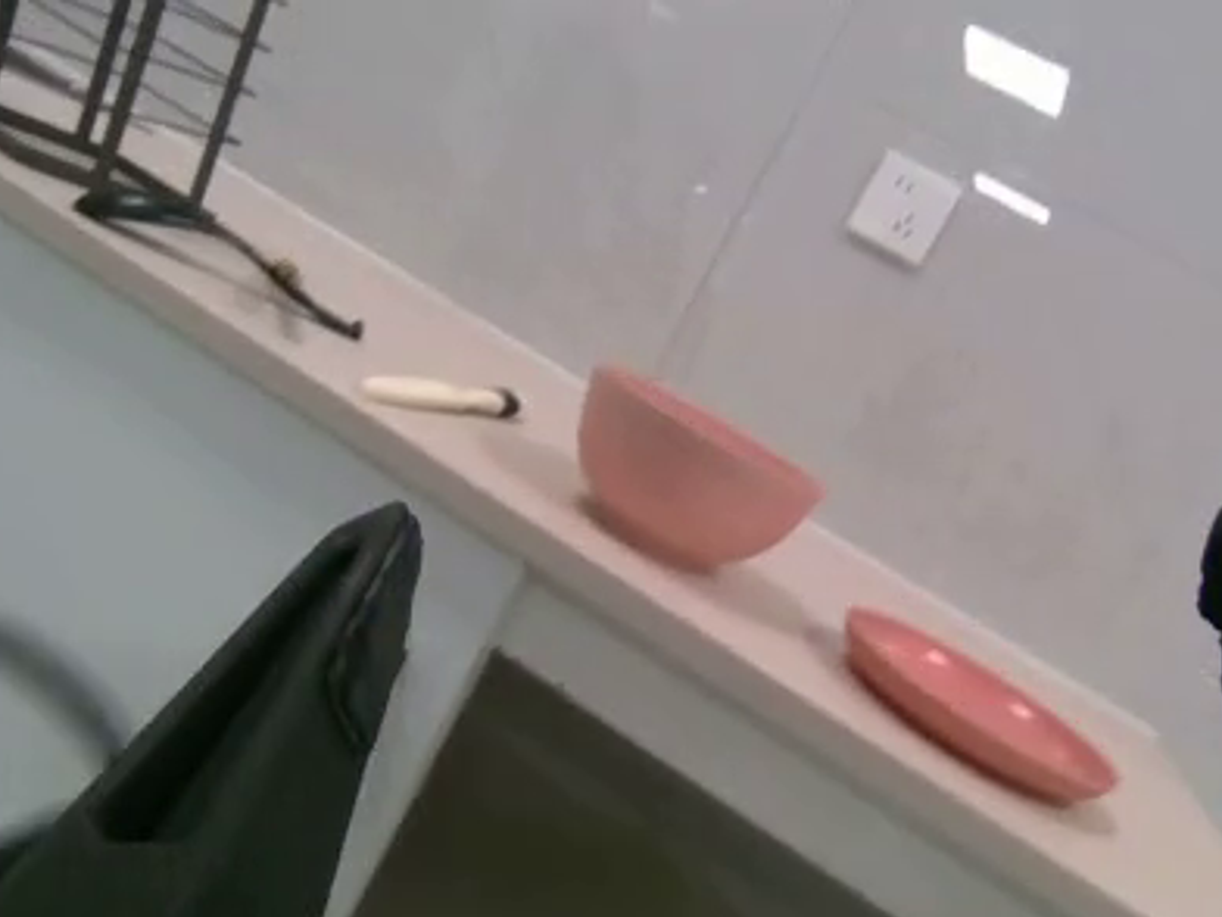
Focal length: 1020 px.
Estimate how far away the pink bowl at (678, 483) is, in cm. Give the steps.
Real size ≈ 11.9 cm
Edges: (580, 427), (777, 540)
Size in the image = √((777 - 580)² + (540 - 427)²) = 227 px
Distance from the camera = focal length · real size / size in the image = 1020 · 11.9 / 227 = 53.5 cm
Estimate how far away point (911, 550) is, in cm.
102.5
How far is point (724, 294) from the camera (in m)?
1.06
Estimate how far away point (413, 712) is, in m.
0.50
